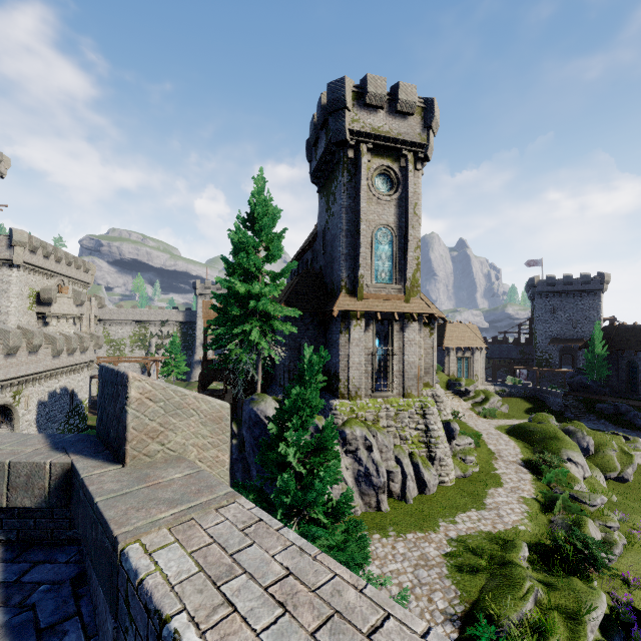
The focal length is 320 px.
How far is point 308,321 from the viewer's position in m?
22.7

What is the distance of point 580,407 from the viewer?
38625 millimetres

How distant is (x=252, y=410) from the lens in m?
17.1

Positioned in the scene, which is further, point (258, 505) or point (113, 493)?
point (258, 505)

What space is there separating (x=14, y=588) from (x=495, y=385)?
51.7 metres

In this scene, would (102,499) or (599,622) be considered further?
(599,622)

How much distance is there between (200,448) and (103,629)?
1712 mm

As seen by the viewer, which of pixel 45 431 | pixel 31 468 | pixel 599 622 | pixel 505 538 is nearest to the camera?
pixel 31 468

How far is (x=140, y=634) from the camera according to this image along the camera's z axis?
6.00ft

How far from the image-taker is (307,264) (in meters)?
29.9

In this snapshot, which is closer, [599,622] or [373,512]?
[599,622]

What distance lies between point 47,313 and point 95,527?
171ft

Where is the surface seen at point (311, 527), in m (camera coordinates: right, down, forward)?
(-0.19, 4.60, 7.13)

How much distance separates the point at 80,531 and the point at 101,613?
32.6 inches

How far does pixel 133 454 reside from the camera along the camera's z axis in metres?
3.42

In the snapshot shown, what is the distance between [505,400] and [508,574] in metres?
36.6

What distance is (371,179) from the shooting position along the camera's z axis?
21125 mm

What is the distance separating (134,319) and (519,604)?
3098 inches

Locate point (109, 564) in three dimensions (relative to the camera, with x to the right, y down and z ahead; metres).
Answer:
(-1.51, 1.75, 2.30)

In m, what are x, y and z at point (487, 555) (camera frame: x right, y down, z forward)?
(7.17, 10.10, 13.79)

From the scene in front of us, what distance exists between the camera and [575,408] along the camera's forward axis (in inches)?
1515

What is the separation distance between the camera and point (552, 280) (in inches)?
2333

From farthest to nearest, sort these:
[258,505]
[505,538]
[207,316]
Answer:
[207,316], [505,538], [258,505]
